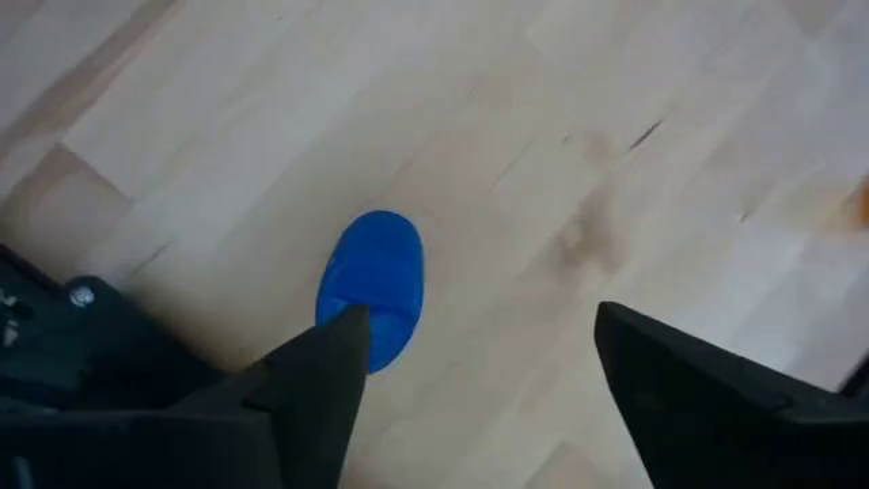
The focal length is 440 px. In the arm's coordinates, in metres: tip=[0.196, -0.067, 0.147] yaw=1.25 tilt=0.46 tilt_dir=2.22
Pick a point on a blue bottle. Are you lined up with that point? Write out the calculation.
Blue bottle: pixel (374, 284)
Spot straight below the gripper: (413, 299)
Offset right in the picture ≈ -0.017 m
Offset up in the picture ≈ 0.007 m
Picture right, in the arm's axes = (cos(yaw), sin(yaw)) = (cos(1.25), sin(1.25)) = (0.315, 0.949)
Picture up, in the arm's axes = (-sin(yaw), cos(yaw)) = (-0.949, 0.315)
Move = offset right · picture right + offset up · picture up = -0.017 · (0.315, 0.949) + 0.007 · (-0.949, 0.315) = (-0.012, -0.014) m
Target = tip + move = (0.196, -0.067) + (-0.012, -0.014) = (0.184, -0.081) m
Distance to move = √((-0.012)² + (-0.014)²) = 0.018 m
Lined up (within 0.02 m)? 0.018 < 0.02, so yes
